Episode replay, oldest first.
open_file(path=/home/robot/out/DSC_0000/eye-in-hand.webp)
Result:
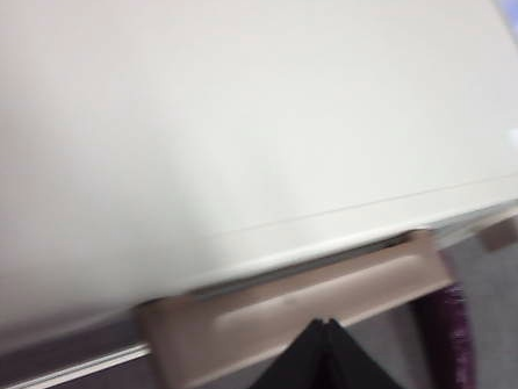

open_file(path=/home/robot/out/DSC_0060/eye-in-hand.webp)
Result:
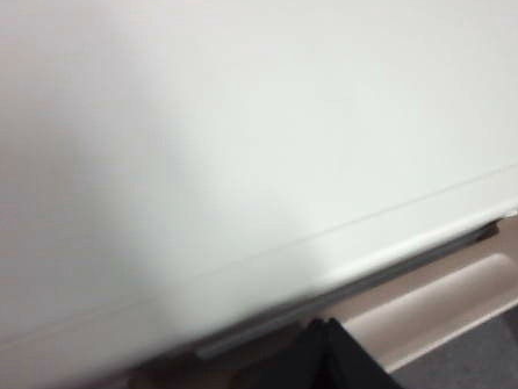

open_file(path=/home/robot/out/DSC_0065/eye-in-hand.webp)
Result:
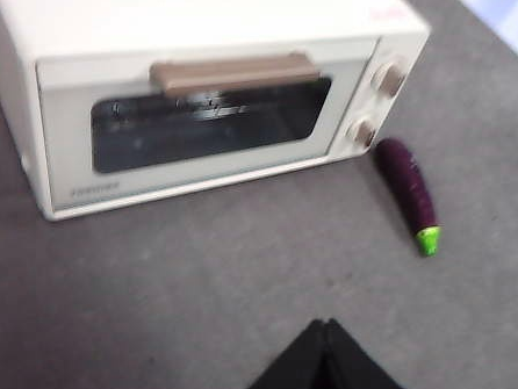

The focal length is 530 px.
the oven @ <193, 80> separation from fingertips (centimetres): 30
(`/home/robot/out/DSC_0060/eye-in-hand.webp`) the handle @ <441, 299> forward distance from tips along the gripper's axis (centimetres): 3
